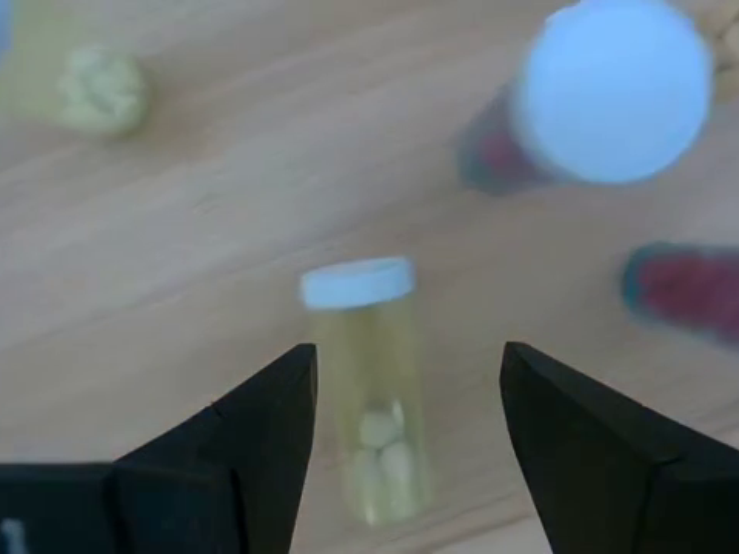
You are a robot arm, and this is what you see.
In the wrist view, how should the gripper be shifted to sit in line with the yellowish bottle at pixel (374, 387)? No need to be exact.
Go 1 centimeter left and 2 centimeters down.

Approach-axis distance from fingertips to the yellowish bottle at pixel (374, 387), please. No need to be exact.
The yellowish bottle at pixel (374, 387) is 2 centimeters ahead.

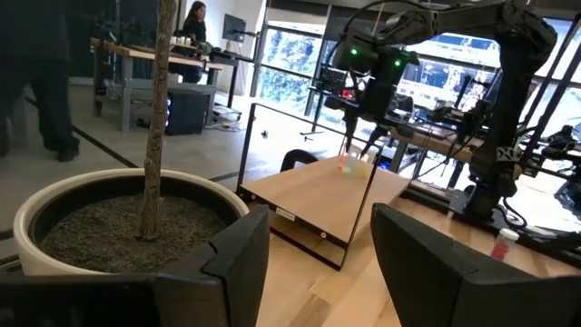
Approach-axis distance from fingertips to the shelf board at pixel (318, 200), please. No need to be exact.
The shelf board at pixel (318, 200) is 35 centimeters ahead.

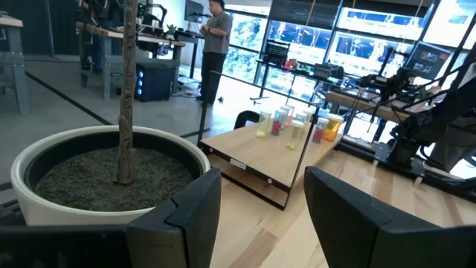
Approach-axis distance from fingertips to the round white plant pot at pixel (105, 175), please. No need to be exact.
The round white plant pot at pixel (105, 175) is 7 centimeters ahead.

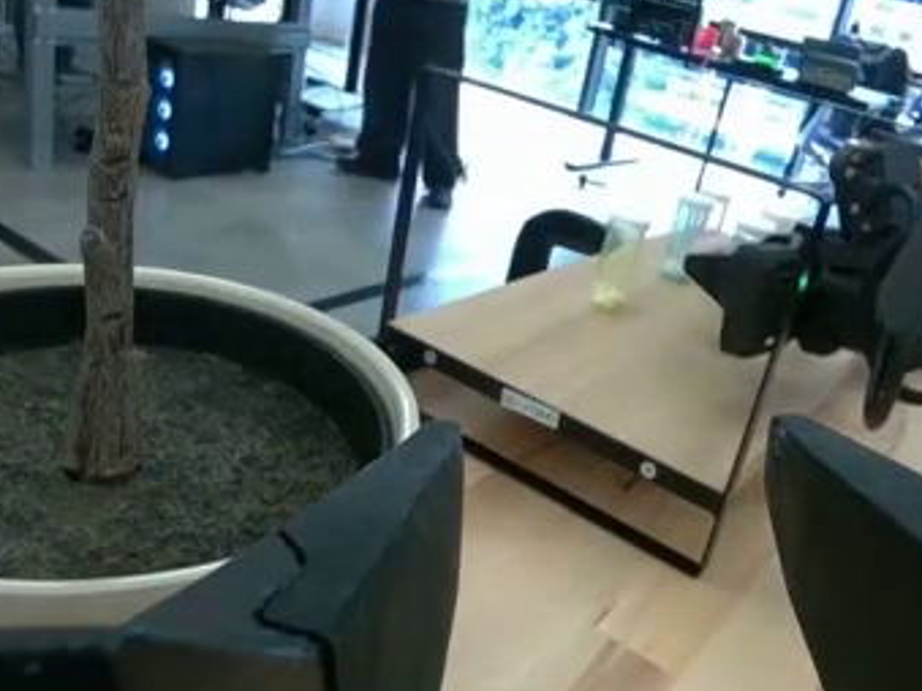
Approach-axis distance from fingertips to the green plant at pixel (63, 433), please. No need to be exact.
The green plant at pixel (63, 433) is 8 centimeters ahead.

